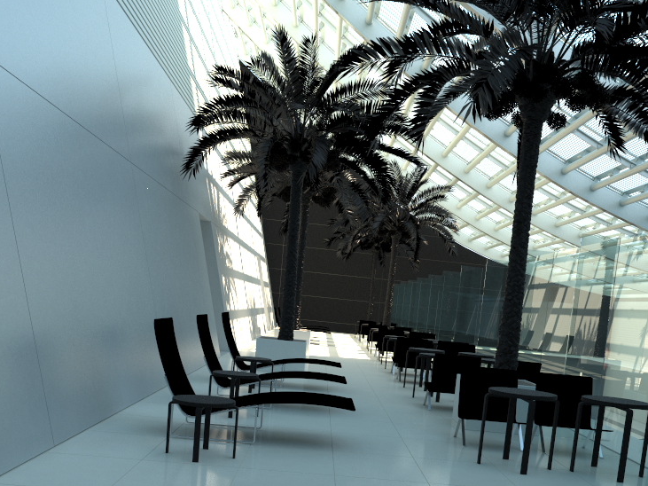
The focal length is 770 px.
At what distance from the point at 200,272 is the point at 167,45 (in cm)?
472

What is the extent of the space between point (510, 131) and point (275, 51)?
15575 mm

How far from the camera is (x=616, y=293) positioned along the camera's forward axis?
9.77m

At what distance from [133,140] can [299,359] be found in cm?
434

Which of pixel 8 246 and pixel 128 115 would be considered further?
pixel 128 115

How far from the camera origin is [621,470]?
7.13m

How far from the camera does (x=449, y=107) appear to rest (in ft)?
73.5

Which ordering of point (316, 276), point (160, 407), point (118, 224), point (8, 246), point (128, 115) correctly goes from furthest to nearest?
point (316, 276), point (128, 115), point (118, 224), point (160, 407), point (8, 246)

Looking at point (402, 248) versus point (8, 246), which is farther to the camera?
point (402, 248)

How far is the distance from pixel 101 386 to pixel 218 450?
1943 millimetres

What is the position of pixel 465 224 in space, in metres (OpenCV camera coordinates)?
(6.63, -0.82, 36.81)

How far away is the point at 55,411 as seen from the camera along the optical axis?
6.85 m

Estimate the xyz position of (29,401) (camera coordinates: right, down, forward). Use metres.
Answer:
(-2.41, 1.28, 6.32)

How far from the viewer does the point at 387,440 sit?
8443 mm

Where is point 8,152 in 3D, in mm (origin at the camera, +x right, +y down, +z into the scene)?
(-2670, -723, 7031)

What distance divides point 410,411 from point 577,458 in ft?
10.9

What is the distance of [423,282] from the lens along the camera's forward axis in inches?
1060

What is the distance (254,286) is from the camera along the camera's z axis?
30.6m

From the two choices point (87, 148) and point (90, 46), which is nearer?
point (87, 148)

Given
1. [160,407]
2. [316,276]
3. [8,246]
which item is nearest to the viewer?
[8,246]

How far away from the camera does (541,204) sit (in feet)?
92.2

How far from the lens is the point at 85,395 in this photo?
775 cm

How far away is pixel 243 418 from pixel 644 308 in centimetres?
489
